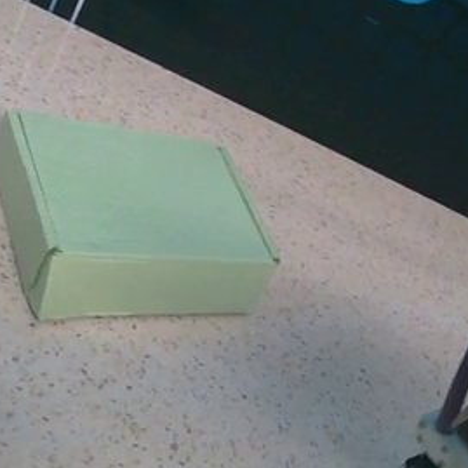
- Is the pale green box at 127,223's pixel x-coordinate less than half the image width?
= yes
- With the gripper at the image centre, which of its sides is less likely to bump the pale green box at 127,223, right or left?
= right
